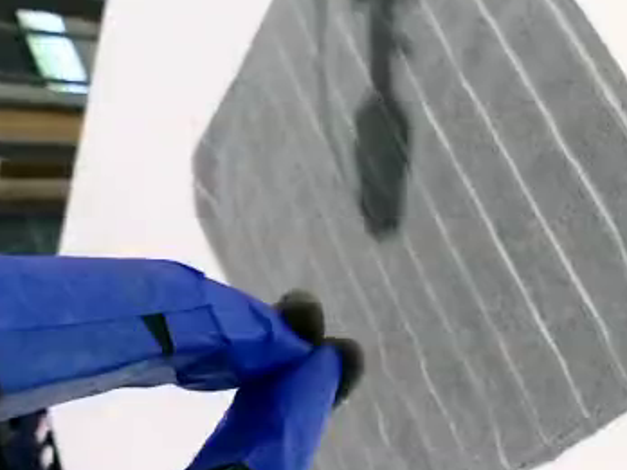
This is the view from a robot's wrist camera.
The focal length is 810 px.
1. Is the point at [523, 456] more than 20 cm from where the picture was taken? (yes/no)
yes
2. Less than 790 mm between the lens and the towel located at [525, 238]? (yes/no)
yes
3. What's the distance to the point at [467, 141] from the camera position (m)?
approximately 0.349 m
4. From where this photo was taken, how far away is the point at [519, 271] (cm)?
approximately 32.2 cm
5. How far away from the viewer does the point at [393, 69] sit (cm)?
approximately 39.3 cm
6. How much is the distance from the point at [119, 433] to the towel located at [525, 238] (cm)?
approximately 46.4 cm
